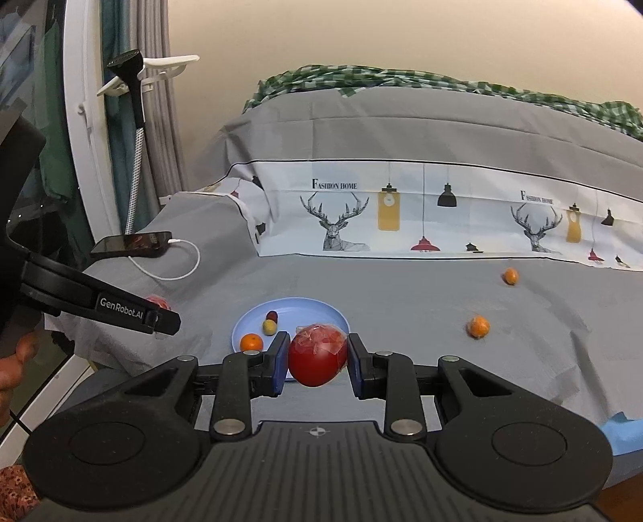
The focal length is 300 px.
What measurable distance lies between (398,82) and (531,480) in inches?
37.37

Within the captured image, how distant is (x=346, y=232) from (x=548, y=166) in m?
0.658

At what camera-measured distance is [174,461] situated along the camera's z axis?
1.69 inches

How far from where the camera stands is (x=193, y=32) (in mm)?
834

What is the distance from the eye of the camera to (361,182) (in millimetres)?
811

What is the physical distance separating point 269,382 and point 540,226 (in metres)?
0.936

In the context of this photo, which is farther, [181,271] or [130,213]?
[130,213]

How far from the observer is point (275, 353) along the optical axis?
0.368 ft

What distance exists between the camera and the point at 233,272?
66.4cm

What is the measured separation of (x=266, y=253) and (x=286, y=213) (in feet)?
0.441

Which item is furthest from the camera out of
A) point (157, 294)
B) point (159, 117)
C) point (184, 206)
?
point (159, 117)

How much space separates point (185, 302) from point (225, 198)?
0.984ft

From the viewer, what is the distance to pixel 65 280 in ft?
0.326

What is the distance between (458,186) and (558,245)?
38.3 centimetres

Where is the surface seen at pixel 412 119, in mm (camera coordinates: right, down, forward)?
(255, -413, 730)

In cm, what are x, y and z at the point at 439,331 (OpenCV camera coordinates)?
(21.8, 11.2, 50.9)

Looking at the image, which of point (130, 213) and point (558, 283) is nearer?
point (558, 283)

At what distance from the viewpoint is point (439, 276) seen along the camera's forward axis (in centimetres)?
66.0

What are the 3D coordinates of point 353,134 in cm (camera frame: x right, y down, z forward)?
(9.4, -37.6, 77.9)

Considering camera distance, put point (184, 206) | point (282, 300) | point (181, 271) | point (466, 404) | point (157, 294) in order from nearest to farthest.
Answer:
point (466, 404) → point (157, 294) → point (181, 271) → point (282, 300) → point (184, 206)

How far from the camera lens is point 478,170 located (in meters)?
0.724

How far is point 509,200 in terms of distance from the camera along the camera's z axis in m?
0.723

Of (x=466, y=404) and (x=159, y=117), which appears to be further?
(x=159, y=117)
